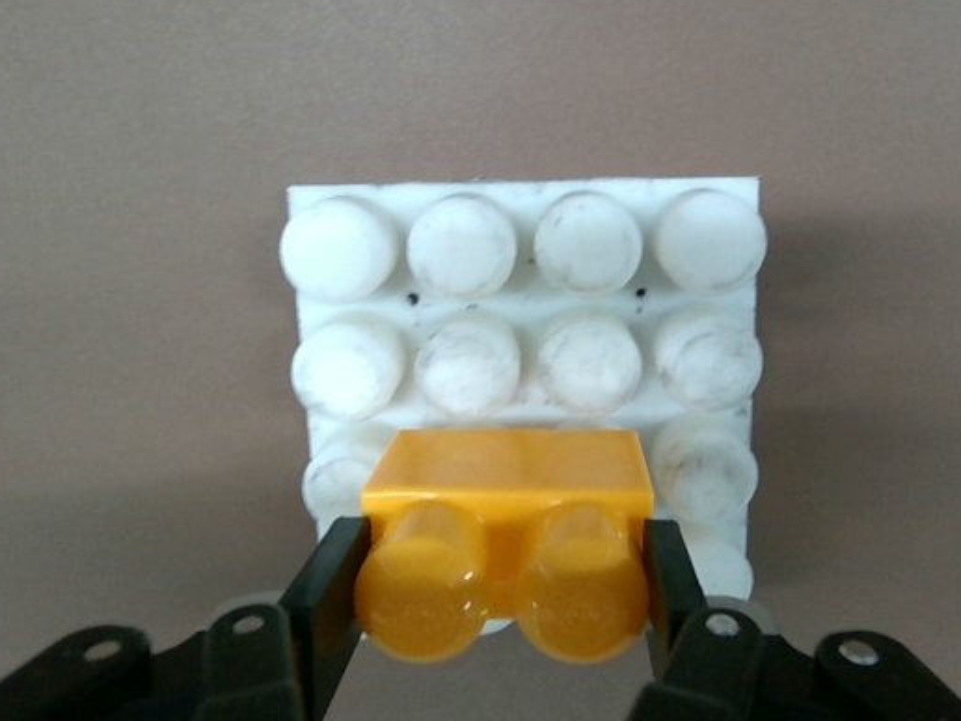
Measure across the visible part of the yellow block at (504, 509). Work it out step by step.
True size ≈ 4.5 cm
Endpoints: (504, 429), (504, 617)
Size in the image = 617 - 429 = 188 px
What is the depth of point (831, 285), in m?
0.210
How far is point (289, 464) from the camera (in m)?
0.215
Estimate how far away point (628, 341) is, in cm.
19.2
